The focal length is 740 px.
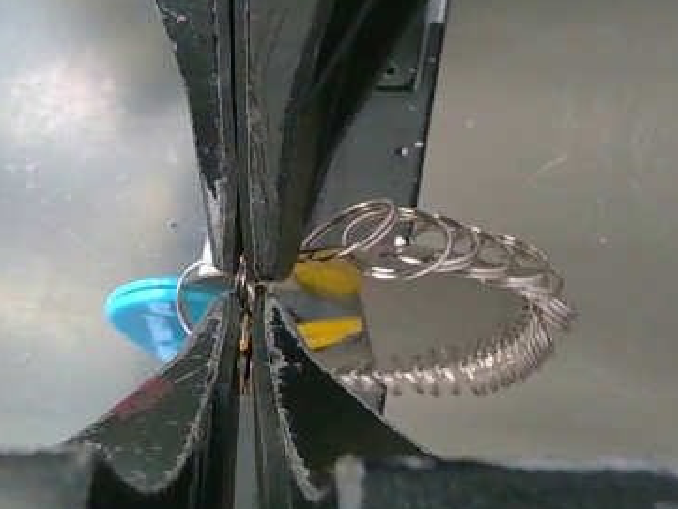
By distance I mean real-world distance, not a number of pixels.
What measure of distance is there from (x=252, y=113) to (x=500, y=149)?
335 mm

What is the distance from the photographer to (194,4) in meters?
0.108

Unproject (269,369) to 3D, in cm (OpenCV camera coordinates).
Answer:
(-1.0, 1.6, 10.5)

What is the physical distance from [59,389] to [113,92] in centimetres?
21.4

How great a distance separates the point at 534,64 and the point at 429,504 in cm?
43.8

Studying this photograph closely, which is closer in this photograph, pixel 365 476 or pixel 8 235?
pixel 365 476

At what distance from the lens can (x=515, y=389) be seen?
0.399 meters

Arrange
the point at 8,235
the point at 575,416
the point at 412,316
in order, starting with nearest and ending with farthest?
1. the point at 575,416
2. the point at 412,316
3. the point at 8,235

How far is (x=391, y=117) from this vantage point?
17.91 inches

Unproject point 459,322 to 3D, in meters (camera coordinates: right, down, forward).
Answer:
(0.065, 0.036, 0.415)

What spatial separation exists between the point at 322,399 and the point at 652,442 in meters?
0.328

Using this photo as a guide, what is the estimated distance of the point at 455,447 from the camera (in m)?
0.401

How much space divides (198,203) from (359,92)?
1.127ft

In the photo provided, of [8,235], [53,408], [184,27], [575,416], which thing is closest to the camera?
[184,27]

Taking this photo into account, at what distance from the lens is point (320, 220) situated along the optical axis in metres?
0.449

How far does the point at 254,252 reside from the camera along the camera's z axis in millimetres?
137

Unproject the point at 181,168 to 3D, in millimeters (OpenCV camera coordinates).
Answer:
(-107, -59, 490)

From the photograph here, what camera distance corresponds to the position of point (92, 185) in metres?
0.507

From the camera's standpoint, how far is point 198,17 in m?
0.110

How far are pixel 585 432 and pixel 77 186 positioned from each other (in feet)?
1.182

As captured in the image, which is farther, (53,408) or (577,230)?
(53,408)

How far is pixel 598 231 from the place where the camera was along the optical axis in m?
0.407

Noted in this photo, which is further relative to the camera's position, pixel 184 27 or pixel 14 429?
pixel 14 429
